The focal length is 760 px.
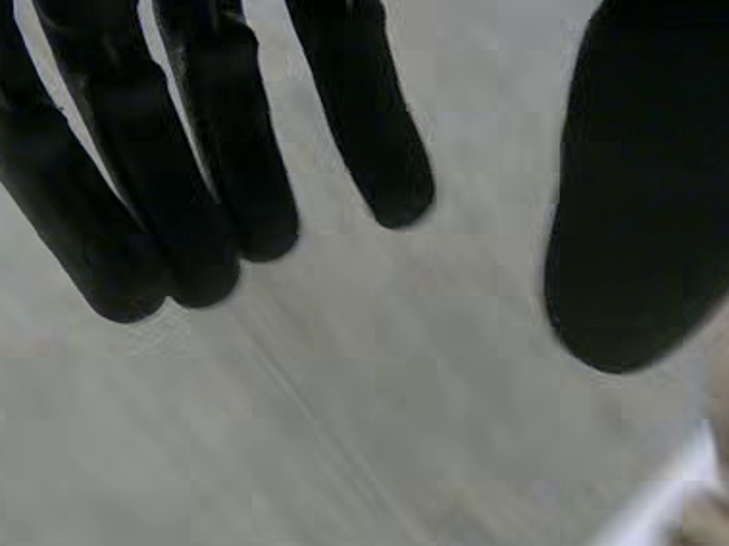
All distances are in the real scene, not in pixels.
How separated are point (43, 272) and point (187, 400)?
144 mm

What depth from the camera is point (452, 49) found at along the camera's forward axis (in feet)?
2.339

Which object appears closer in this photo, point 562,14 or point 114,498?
point 114,498

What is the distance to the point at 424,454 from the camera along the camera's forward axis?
2.029 feet

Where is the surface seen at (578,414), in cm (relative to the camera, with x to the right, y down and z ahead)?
(18.8, 12.6, 67.3)

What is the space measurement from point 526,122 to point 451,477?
1.095ft

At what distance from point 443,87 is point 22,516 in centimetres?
49.9

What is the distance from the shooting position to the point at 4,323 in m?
0.533

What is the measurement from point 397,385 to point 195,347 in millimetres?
169

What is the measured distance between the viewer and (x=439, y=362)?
0.639m

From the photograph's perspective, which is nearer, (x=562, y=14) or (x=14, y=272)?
(x=14, y=272)

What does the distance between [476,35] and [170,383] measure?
42.5 cm

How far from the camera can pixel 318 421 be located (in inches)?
23.42

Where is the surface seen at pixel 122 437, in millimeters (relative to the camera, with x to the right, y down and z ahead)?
(-180, 122, 544)

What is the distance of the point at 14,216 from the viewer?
21.60 inches

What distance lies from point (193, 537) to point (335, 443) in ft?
0.433

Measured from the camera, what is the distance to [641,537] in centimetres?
65.1

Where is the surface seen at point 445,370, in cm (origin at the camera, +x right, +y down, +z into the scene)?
(6.7, 8.3, 64.0)

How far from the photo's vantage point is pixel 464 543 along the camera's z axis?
2.016ft

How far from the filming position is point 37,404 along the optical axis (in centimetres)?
52.9
